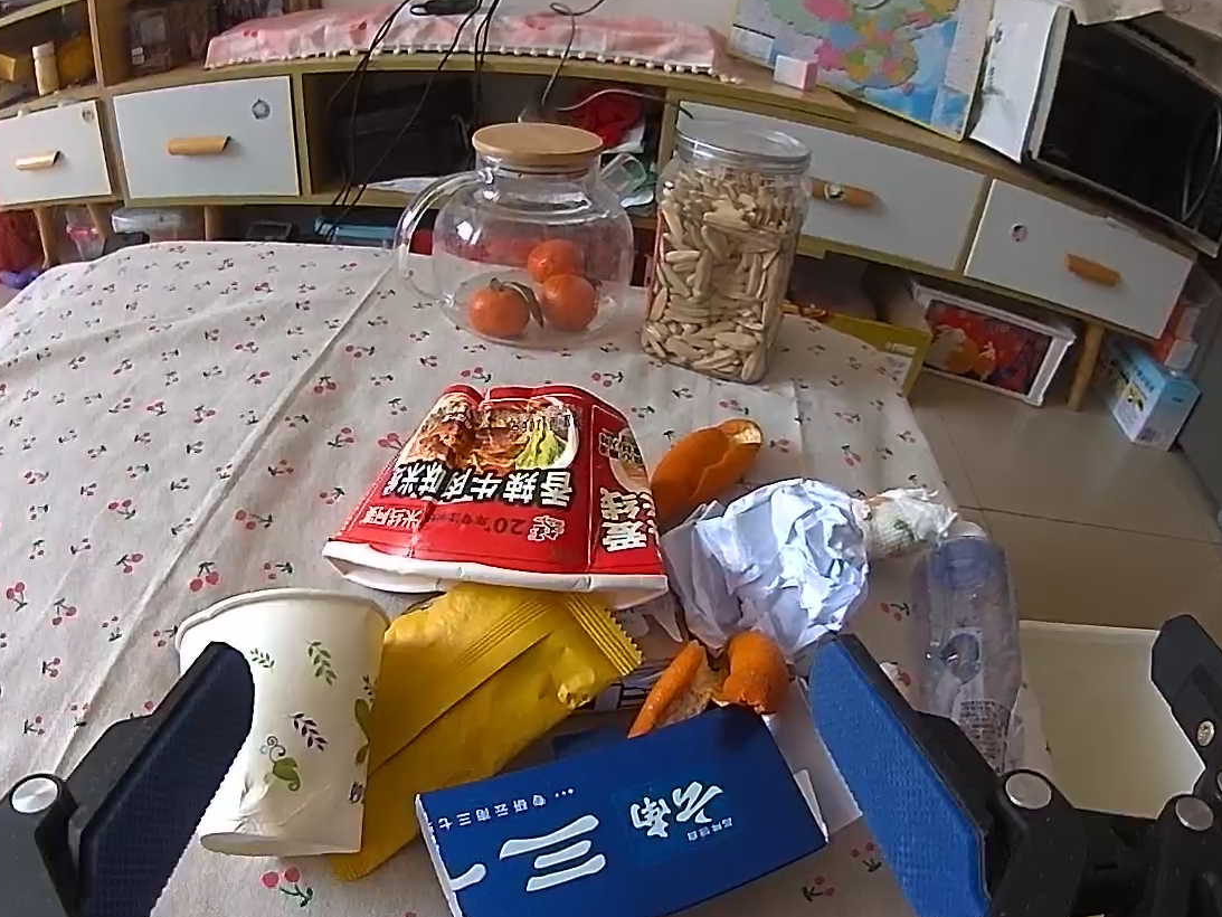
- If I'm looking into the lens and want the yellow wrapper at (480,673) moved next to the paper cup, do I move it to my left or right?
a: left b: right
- b
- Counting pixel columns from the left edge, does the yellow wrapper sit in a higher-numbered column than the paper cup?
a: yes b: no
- a
